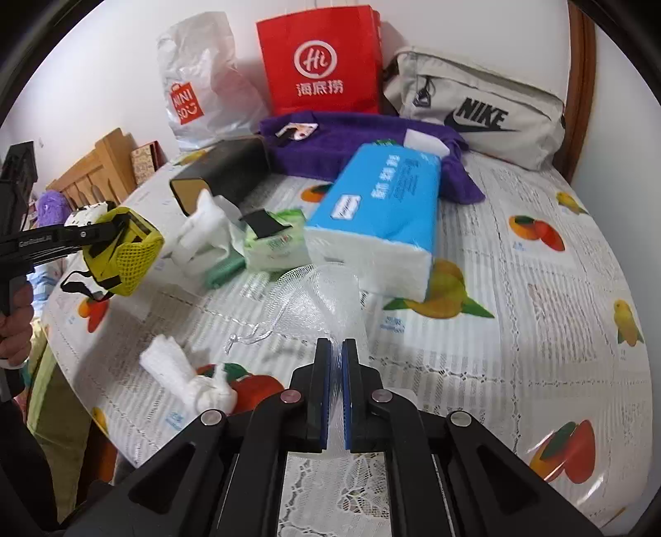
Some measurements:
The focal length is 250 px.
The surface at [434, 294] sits 19cm from the camera.
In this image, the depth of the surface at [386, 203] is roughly 17cm.
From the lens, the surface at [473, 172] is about 31cm away.
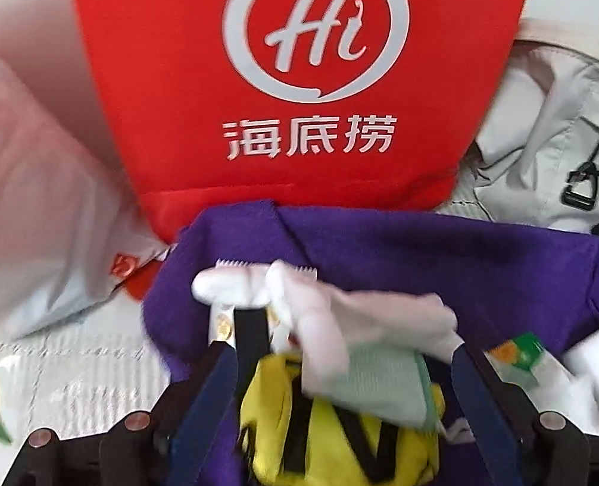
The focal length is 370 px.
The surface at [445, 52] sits 16cm from the camera.
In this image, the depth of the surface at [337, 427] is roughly 17cm.
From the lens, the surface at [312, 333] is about 15cm away.
